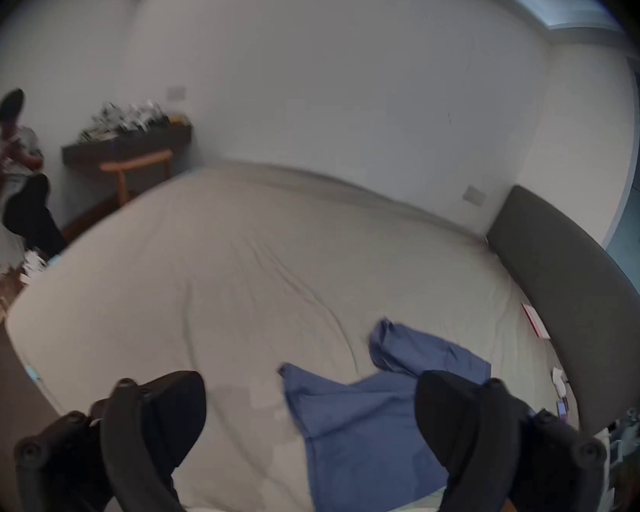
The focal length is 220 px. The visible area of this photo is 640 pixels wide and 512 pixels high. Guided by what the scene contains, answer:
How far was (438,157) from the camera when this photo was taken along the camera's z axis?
3.760 ft

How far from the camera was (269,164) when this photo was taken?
1.307 m

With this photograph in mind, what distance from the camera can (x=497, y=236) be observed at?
1200 millimetres

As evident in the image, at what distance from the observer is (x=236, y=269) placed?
1.662ft

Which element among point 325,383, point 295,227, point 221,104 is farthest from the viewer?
point 221,104

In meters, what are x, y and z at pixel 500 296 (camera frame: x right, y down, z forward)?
(0.786, 0.159, 0.726)

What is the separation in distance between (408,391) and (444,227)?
109.7 centimetres

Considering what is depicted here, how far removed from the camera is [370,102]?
1.037m

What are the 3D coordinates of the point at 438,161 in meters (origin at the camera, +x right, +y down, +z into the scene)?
(0.733, -0.599, 1.159)

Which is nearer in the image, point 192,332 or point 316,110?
point 192,332

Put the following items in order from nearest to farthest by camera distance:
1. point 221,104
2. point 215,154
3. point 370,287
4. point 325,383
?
point 325,383, point 370,287, point 221,104, point 215,154

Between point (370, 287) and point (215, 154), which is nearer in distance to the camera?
point (370, 287)

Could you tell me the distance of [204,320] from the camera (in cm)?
37.1

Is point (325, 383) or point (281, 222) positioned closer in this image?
point (325, 383)

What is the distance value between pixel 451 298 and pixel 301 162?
111.3cm

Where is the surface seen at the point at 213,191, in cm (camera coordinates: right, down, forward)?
(-45.3, -28.4, 84.2)

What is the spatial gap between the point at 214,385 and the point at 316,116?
4.372 feet

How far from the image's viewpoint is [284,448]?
0.752 ft

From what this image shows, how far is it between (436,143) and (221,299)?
1378 mm

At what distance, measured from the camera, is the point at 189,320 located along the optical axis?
35.9 cm

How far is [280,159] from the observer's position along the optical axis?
1.286 m

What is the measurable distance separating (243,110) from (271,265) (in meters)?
1.152

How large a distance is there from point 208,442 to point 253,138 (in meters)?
1.456
